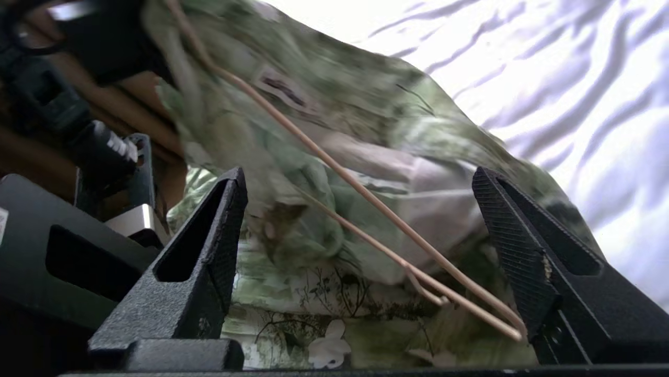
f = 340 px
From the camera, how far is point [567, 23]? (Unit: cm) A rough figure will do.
36 cm

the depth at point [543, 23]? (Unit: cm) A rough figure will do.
37 cm

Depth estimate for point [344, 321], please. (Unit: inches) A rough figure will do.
13 in

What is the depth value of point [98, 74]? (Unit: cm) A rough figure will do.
22 cm

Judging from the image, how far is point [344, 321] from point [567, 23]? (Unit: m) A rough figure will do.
0.39 m

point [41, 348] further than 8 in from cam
yes

